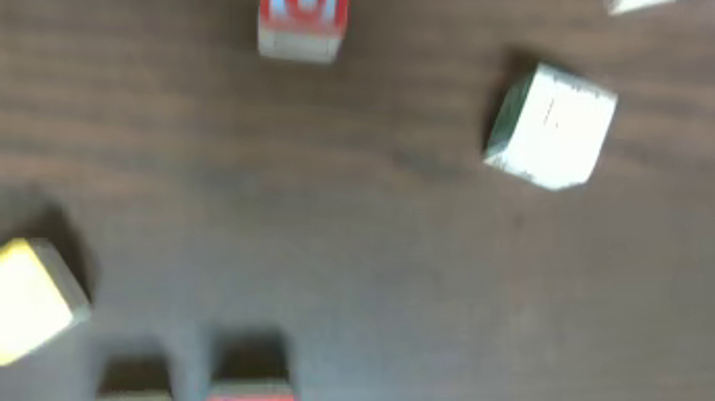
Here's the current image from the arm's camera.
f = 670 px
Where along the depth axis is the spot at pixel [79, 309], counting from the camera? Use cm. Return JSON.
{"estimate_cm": 22.2}
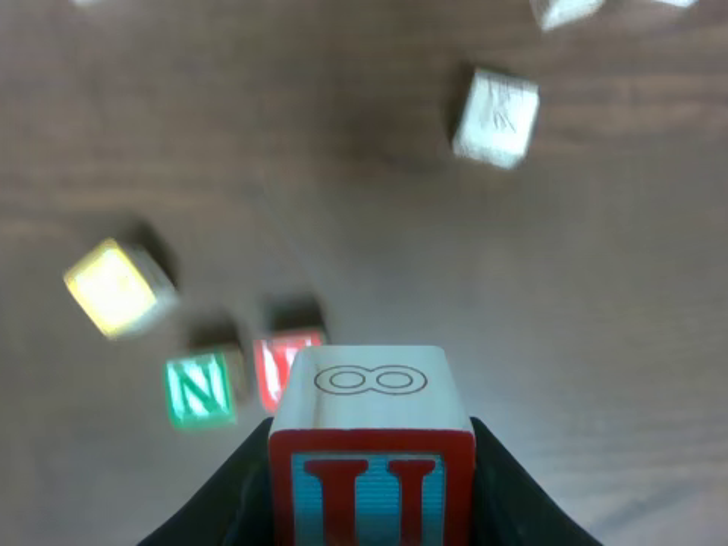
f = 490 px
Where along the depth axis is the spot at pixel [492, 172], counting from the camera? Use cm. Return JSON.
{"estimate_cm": 25.2}
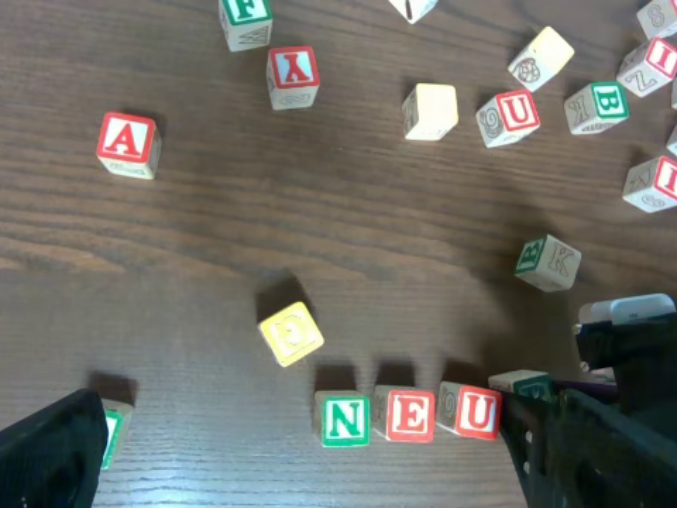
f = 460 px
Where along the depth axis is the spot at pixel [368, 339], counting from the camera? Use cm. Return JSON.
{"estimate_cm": 31.9}
